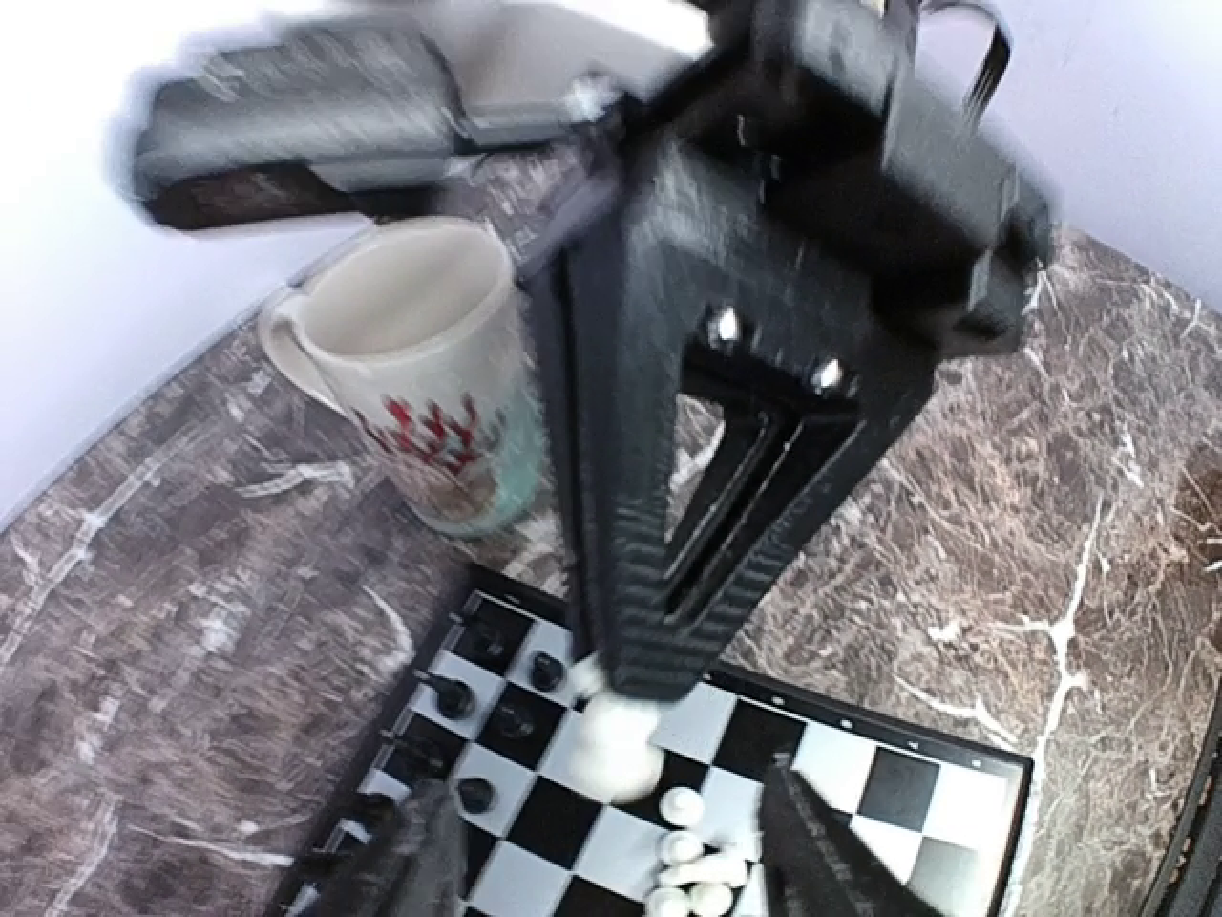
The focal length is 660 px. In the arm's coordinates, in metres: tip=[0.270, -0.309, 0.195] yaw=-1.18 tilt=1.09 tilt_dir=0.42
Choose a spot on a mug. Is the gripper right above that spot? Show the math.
Mug: pixel (455, 390)
Where the gripper would land: (636, 866)
Error right in the image: about -0.061 m
Error up in the image: about 0.161 m
Image right, in the arm's axes = (cos(yaw), sin(yaw)) = (cos(-1.18), sin(-1.18)) = (0.381, -0.925)
Image up, in the arm's axes = (-sin(yaw), cos(yaw)) = (0.925, 0.381)
Move = error right * image right + error up * image up = -0.061 * (0.381, -0.925) + 0.161 * (0.925, 0.381) = (0.126, 0.118) m
Goal = tip + move = (0.270, -0.309) + (0.126, 0.118) = (0.396, -0.191) m
Distance to move = sqrt(0.126^2 + 0.118^2) = 0.173 m
Lined up (within 0.02 m)? 0.173 >= 0.02, so no
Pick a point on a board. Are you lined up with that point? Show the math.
Board: pixel (936, 801)
Where the gripper would land: (636, 866)
Error right in the image: about 0.126 m
Error up in the image: about 0.012 m
Image right, in the arm's axes = (cos(yaw), sin(yaw)) = (cos(-1.18), sin(-1.18)) = (0.381, -0.925)
Image up, in the arm's axes = (-sin(yaw), cos(yaw)) = (0.925, 0.381)
Move = error right * image right + error up * image up = 0.126 * (0.381, -0.925) + 0.012 * (0.925, 0.381) = (0.059, -0.112) m
Goal = tip + move = (0.270, -0.309) + (0.059, -0.112) = (0.329, -0.421) m
Distance to move = sqrt(0.059^2 + (-0.112)^2) = 0.127 m
Lined up (within 0.02 m)? 0.127 >= 0.02, so no
